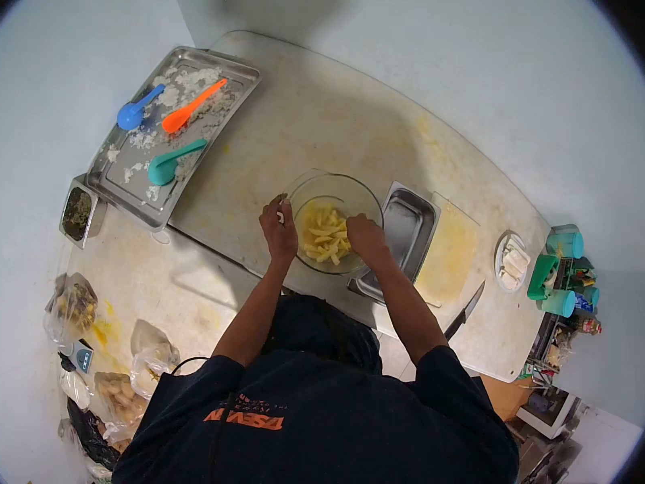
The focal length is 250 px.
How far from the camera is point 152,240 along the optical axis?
602 millimetres

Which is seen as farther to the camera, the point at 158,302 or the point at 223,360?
the point at 158,302

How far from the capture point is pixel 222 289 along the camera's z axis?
63.1 cm

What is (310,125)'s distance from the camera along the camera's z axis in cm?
70.1

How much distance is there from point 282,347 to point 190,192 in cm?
50.1

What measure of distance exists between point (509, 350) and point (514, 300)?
22.2 cm

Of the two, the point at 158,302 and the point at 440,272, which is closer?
the point at 158,302

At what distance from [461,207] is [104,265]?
122.0 centimetres

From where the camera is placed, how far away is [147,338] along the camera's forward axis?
0.59m

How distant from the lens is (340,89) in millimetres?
705

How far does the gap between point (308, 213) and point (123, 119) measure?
0.68 m

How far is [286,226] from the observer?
0.50 meters

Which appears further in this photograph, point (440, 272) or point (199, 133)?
point (440, 272)

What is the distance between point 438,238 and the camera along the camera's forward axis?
0.74 metres

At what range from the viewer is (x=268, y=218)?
514mm

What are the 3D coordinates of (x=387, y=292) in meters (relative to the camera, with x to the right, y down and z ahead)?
(0.119, 0.091, 0.438)

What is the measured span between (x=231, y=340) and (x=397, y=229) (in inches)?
21.79

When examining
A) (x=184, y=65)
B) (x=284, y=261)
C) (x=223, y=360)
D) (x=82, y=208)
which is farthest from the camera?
(x=184, y=65)

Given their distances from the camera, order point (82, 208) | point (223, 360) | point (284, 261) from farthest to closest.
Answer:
point (82, 208), point (284, 261), point (223, 360)

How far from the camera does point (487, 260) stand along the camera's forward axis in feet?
2.53

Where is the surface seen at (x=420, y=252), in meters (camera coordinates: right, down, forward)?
(0.295, 0.030, 0.705)

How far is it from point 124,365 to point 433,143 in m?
1.32

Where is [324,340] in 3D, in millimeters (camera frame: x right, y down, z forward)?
(6, 189, 453)
